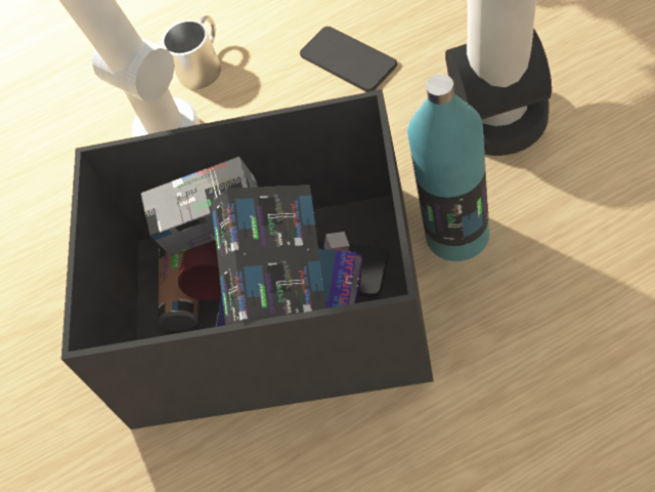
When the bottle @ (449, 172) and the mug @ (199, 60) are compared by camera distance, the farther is the mug.
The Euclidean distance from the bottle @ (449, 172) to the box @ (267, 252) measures 0.2 m.
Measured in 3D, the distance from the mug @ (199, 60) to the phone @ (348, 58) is 0.2 m.
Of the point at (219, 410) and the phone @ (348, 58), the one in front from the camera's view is the point at (219, 410).
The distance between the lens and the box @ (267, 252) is 1.1 m.
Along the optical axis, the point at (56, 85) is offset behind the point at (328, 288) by 0.4 m.
